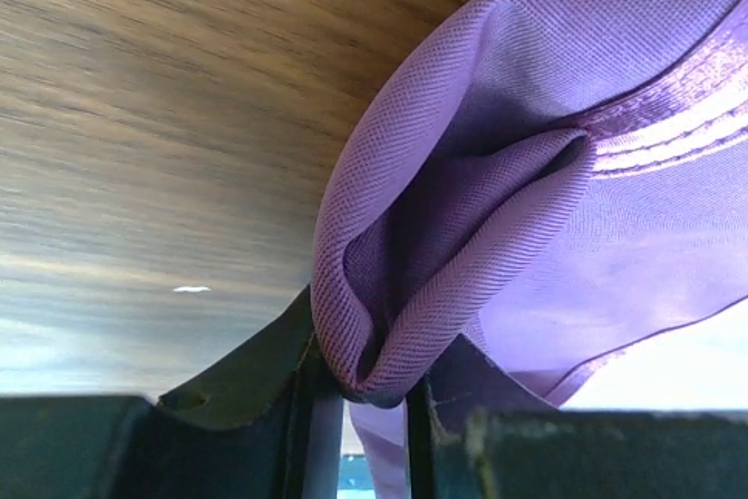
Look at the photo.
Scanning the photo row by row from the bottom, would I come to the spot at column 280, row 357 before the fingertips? yes
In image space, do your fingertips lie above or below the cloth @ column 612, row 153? below
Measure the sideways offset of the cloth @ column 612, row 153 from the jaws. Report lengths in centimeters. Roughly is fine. 5 cm to the right
